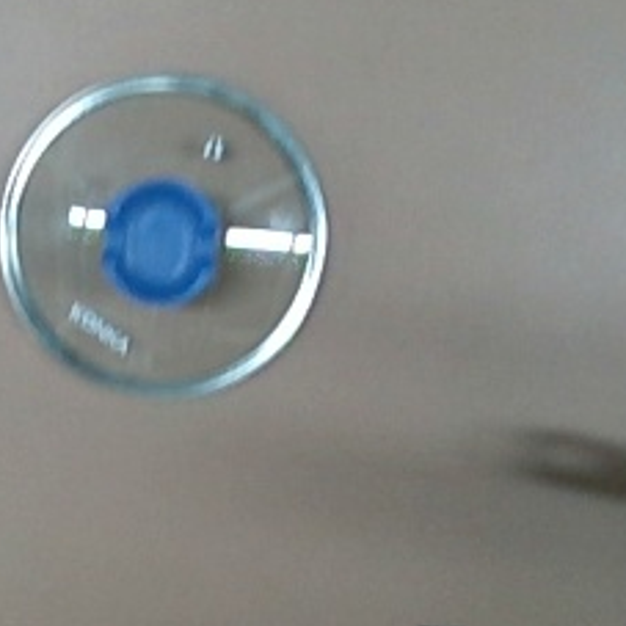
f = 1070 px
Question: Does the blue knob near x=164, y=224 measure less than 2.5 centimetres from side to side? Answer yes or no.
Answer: no

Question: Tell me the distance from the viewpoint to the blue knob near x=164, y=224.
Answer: about 20.5 inches

